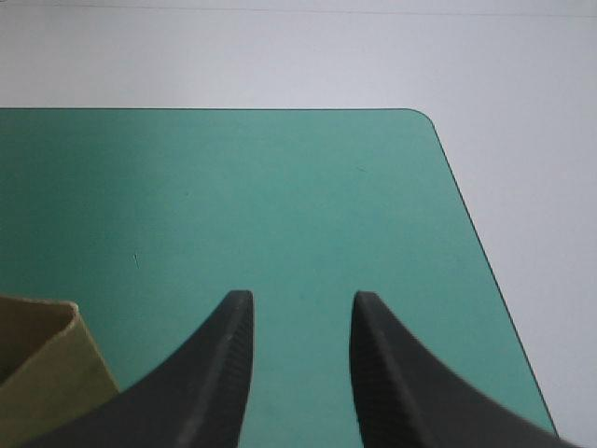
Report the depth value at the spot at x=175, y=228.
Looks like 0.47 metres.
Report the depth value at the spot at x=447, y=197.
Looks like 0.52 metres.
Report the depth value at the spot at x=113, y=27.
Looks like 0.67 metres.
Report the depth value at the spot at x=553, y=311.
Looks like 0.45 metres.
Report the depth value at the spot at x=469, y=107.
Looks like 0.62 metres.
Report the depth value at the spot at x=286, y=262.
Looks like 0.45 metres.
